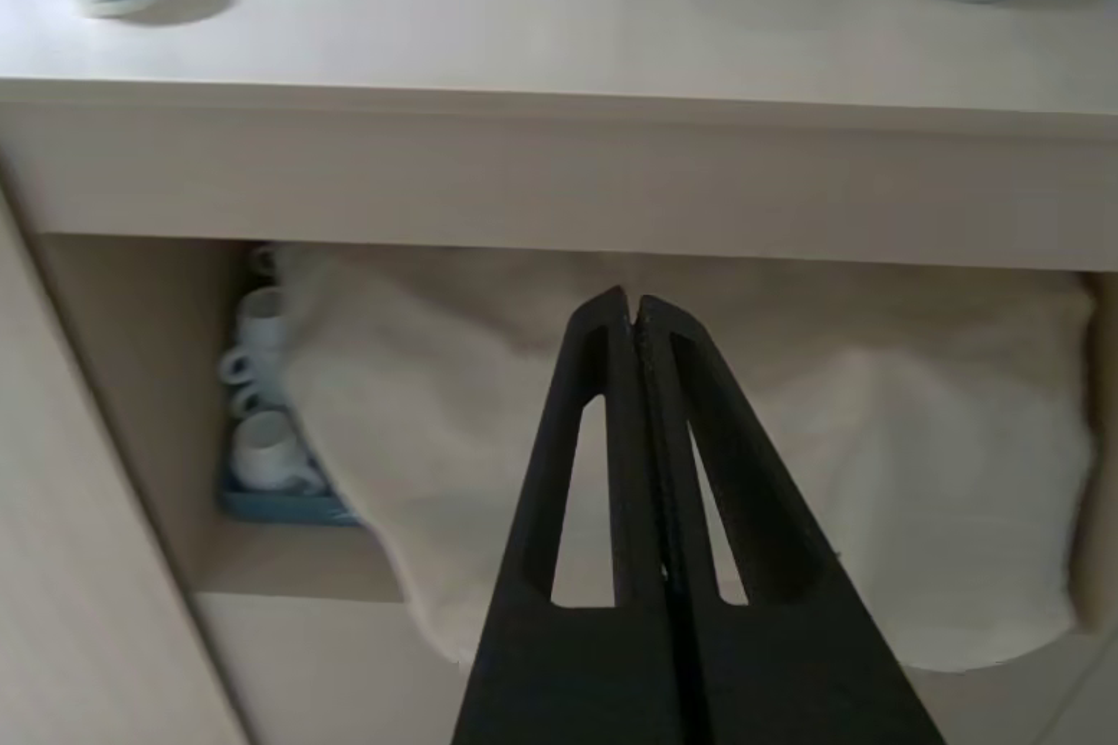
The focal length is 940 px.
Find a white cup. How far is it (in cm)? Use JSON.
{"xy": [272, 465], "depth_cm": 85.9}
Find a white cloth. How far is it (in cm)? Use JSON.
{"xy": [905, 364], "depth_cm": 75.5}
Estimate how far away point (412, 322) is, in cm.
81.6
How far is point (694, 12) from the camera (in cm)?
57.5
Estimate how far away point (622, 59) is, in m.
0.522
